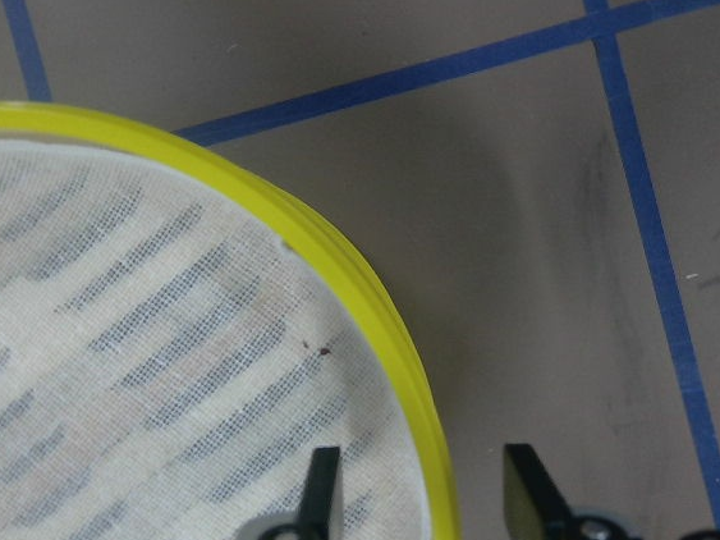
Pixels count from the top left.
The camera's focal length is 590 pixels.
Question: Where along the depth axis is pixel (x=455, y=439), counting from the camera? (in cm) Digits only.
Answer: 25.7

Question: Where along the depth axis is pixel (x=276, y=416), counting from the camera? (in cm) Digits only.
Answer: 17.1

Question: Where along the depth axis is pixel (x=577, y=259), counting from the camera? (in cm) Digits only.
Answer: 25.0

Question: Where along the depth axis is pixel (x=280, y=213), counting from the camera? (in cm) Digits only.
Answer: 13.2

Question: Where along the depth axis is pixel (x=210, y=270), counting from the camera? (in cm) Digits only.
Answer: 17.0

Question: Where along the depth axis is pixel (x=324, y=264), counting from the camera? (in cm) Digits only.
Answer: 13.2

